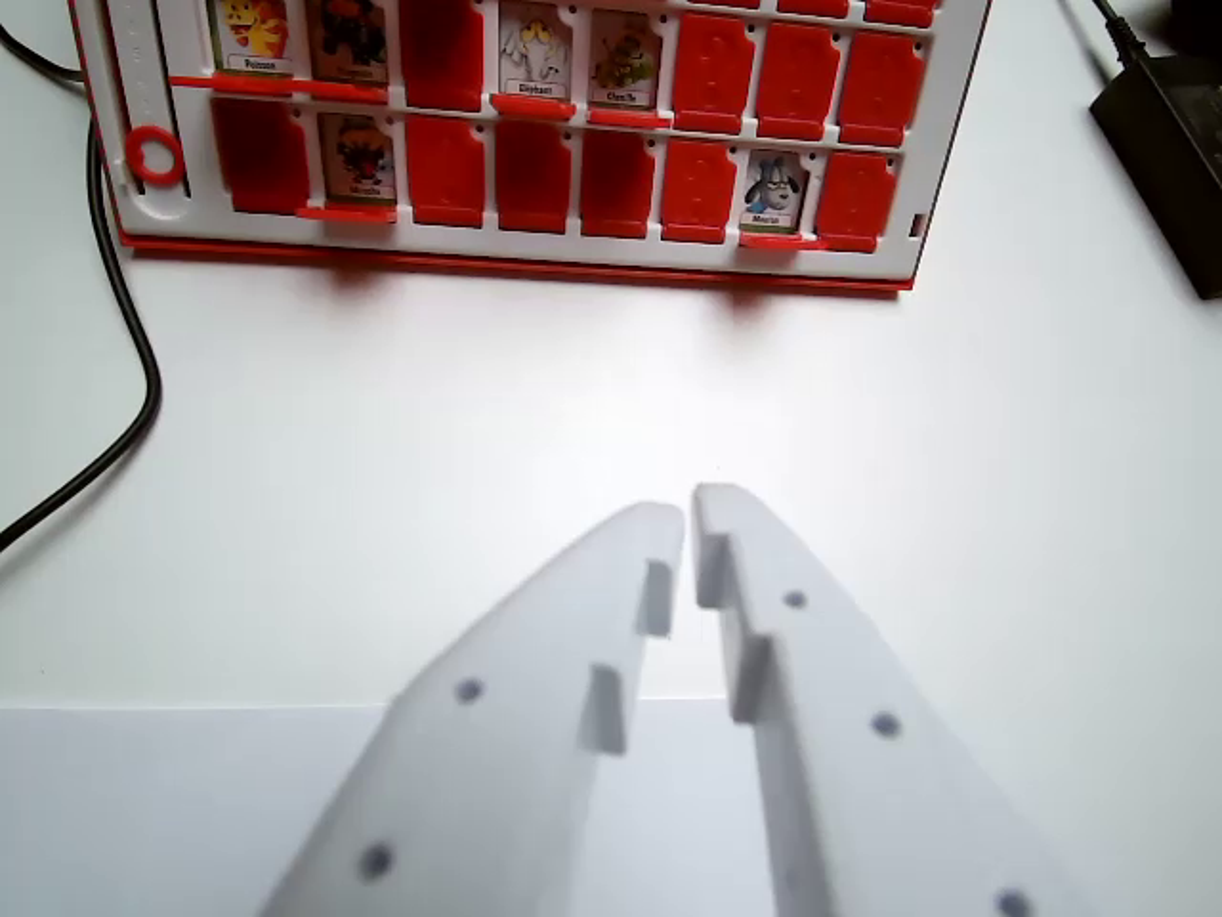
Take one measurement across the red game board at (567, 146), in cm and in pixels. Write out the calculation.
Actual size: about 30.4 cm
Opposite edges: (105, 146), (951, 146)
Size in the image = 951 - 105 = 846 px
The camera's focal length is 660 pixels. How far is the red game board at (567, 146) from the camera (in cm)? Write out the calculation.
Depth = focal length * actual size / size in the image = 660 * 30.4 / 846 = 23.7 cm
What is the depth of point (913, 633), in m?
0.232
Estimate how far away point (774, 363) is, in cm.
26.5
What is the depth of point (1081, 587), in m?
0.246
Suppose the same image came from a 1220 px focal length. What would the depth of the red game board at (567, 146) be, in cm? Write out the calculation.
Depth = focal length * actual size / size in the image = 1220 * 30.4 / 846 = 43.8 cm
